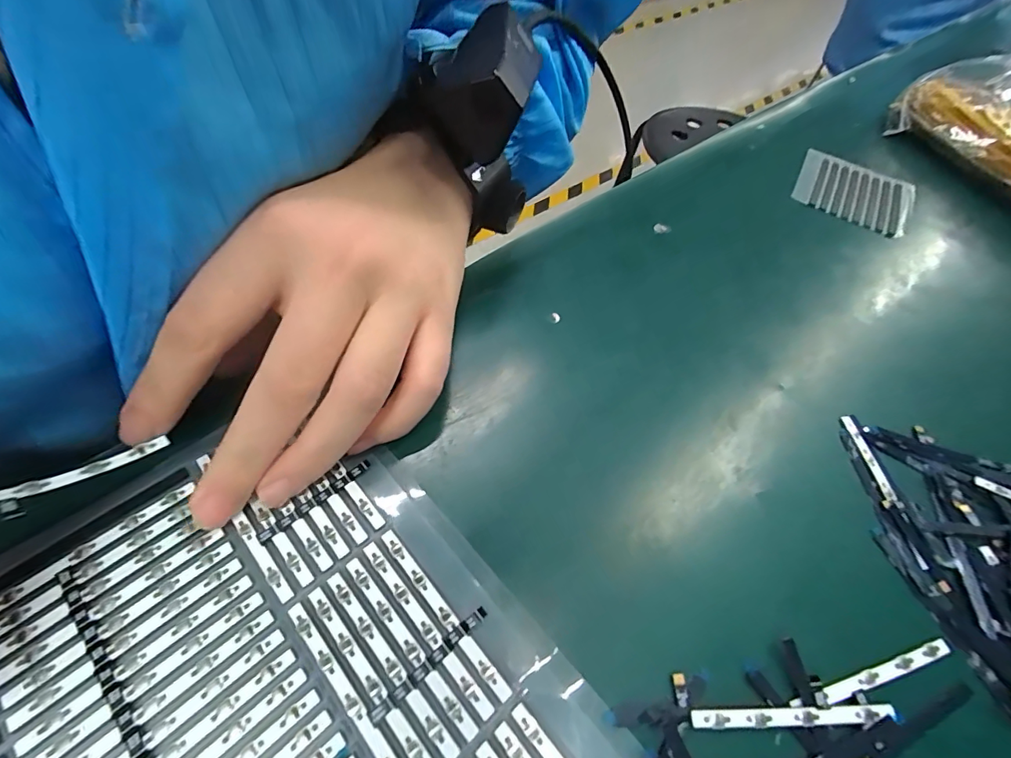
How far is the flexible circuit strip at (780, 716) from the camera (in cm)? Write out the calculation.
Edge pixels: (689, 720), (896, 714)
Actual size ~ 5.9 cm
Apparent size = sqrt((896 - 689)**2 + (720 - 714)**2) = 207 px
Focal length ~ 460 px
Depth = focal length * actual size / apparent size = 460 * 5.9 / 207 = 13.1 cm
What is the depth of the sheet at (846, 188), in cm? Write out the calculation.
Edge pixels: (799, 173), (910, 214)
Actual size ~ 7.5 cm
Apparent size = sqrt((910 - 799)**2 + (214 - 173)**2) = 118 px
Depth = focal length * actual size / apparent size = 460 * 7.5 / 118 = 29.2 cm
